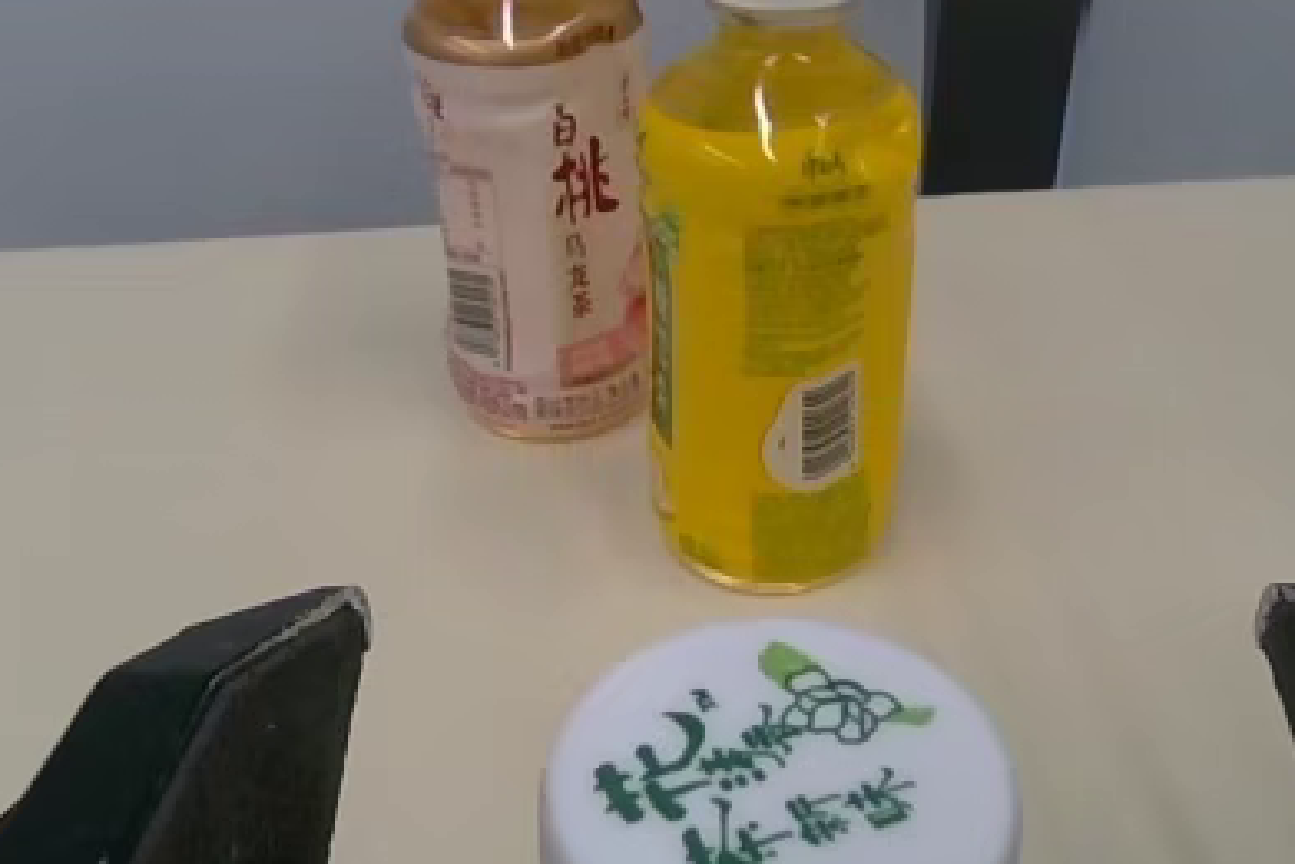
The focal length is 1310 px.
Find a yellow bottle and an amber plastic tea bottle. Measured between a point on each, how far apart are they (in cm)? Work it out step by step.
Yellow bottle: at (776, 137), depth ≈ 25.7 cm
Amber plastic tea bottle: at (524, 41), depth ≈ 31.2 cm
Offset in the image plane ≈ 6.9 cm
Depth offset = 31.2 − 25.7 = 5.5 cm
Distance = √(offset in the image plane² + depth offset²) = √(6.9² + 5.5²) = 8.8 cm
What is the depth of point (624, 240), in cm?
34.4
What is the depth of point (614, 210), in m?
0.34
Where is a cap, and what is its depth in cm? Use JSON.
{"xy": [783, 809], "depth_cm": 7.5}
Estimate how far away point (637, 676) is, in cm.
8.5
